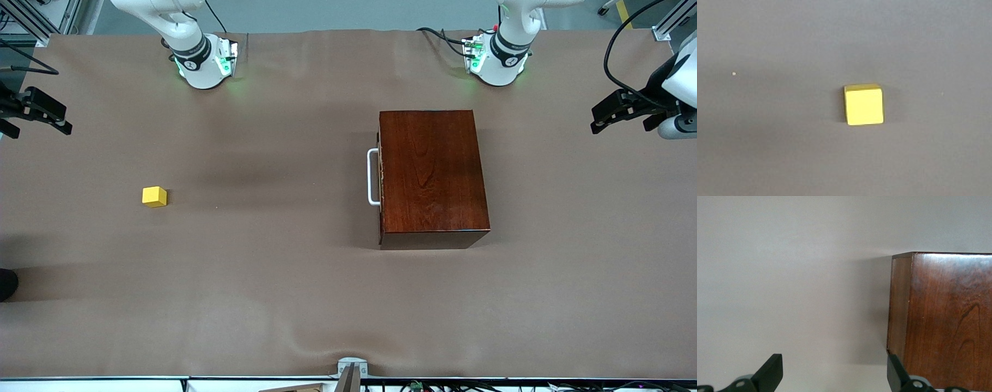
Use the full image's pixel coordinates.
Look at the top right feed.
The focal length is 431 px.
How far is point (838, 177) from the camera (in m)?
0.659
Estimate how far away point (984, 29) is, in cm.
63.0
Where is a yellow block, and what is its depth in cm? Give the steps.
Location: (863, 105)
Edge pixels: (863, 84), (863, 125)
Span in the image = 125 − 84 = 41 px
Real span ≈ 5.7 cm
Depth = focal length × real span / span in the image = 431 × 5.7 / 41 = 59.9 cm
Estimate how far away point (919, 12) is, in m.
0.628
